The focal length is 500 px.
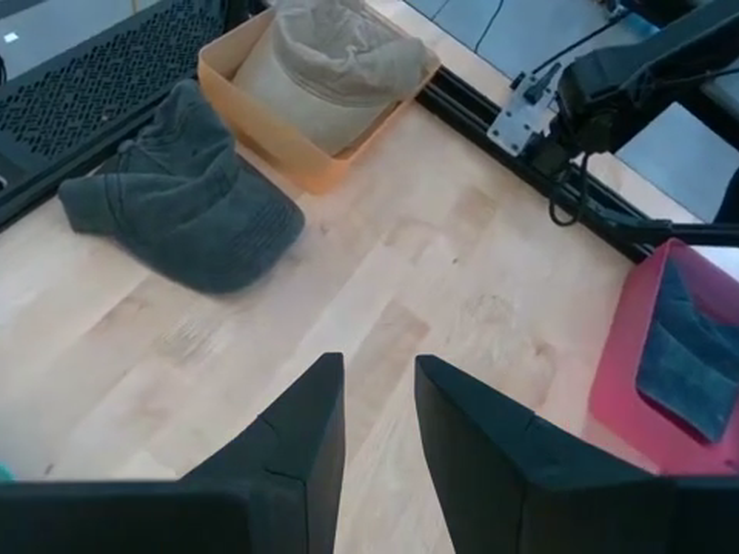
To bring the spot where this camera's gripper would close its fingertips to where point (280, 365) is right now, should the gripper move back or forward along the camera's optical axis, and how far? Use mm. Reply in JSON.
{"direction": "forward", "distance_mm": 320}

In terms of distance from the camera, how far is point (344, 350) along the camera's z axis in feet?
1.51

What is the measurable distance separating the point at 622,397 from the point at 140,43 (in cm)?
96.7

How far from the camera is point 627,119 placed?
1.998ft

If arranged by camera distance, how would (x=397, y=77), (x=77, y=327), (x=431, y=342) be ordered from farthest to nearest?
(x=397, y=77)
(x=431, y=342)
(x=77, y=327)

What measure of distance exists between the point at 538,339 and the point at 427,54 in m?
0.35

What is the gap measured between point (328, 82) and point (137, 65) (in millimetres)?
544

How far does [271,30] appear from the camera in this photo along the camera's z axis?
0.54m

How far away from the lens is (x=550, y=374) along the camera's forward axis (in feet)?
1.78

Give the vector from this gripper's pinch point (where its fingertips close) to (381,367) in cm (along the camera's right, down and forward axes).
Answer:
(0.9, 6.4, 35.7)

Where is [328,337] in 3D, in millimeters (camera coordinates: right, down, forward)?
(-39, 56, 460)

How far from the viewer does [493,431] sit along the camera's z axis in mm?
71

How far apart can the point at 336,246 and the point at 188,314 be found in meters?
0.17

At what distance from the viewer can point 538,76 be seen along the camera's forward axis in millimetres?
768

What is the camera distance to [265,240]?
0.44 m

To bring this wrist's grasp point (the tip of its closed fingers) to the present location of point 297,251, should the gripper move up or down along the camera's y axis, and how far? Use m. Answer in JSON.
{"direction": "up", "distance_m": 0.045}

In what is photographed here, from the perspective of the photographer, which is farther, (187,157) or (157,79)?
(157,79)

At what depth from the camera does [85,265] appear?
402 mm

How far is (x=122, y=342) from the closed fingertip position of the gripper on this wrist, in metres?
0.34

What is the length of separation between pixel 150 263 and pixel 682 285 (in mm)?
594

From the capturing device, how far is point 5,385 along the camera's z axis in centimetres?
33.9

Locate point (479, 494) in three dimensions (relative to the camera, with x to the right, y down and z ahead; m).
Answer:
(0.016, 0.031, 0.073)

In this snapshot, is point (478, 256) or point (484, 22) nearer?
point (478, 256)

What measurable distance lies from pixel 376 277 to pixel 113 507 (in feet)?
1.58

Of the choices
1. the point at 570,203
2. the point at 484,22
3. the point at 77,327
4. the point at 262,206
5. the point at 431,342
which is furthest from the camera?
the point at 484,22

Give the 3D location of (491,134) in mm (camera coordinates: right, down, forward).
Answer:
(158, -186, 668)

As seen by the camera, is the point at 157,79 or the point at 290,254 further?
the point at 157,79
